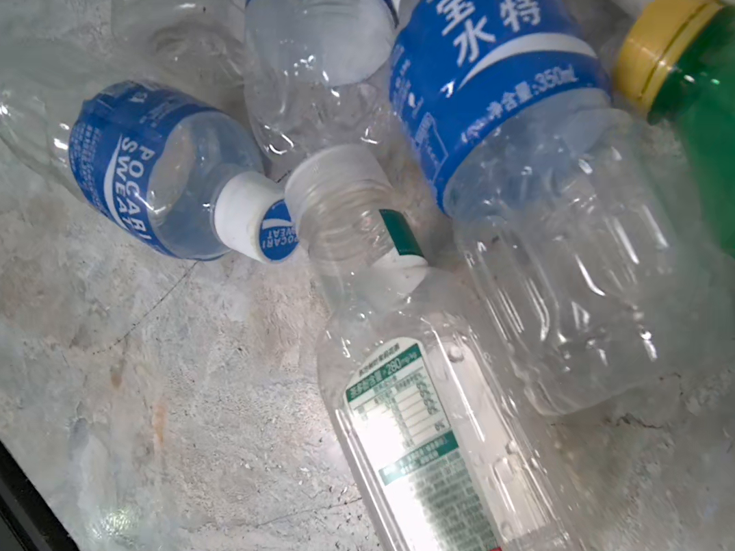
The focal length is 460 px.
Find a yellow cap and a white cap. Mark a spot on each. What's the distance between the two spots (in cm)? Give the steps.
Yellow cap: pixel (681, 11), depth ≈ 12.5 cm
White cap: pixel (252, 220), depth ≈ 17.6 cm
Offset across the image ≈ 14.1 cm
Depth offset = 17.6 - 12.5 = 5.1 cm
Total distance = sqrt(offset across the image^2 + depth offset^2) = sqrt(14.1^2 + 5.1^2) = 15.0 cm
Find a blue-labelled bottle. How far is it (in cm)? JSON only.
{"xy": [603, 300], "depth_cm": 11.7}
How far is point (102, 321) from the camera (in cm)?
27.1
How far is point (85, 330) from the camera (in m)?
0.276
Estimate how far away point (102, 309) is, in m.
0.271
